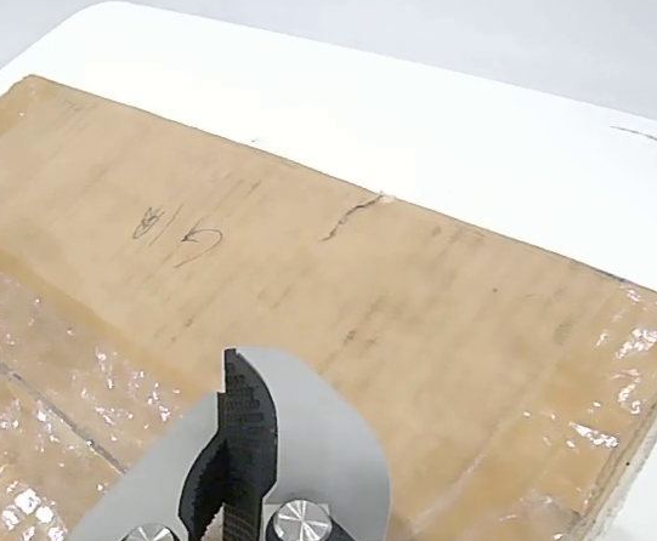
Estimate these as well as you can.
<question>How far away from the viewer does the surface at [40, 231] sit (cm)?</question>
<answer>~21.2 centimetres</answer>
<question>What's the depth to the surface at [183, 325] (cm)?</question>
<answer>~17.2 centimetres</answer>
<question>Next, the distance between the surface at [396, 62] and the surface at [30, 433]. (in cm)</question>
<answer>~46.3 centimetres</answer>
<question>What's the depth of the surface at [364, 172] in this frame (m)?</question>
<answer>~0.455 metres</answer>
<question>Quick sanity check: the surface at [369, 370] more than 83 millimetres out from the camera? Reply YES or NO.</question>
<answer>YES</answer>
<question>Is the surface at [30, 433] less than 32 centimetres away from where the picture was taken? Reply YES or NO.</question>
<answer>YES</answer>
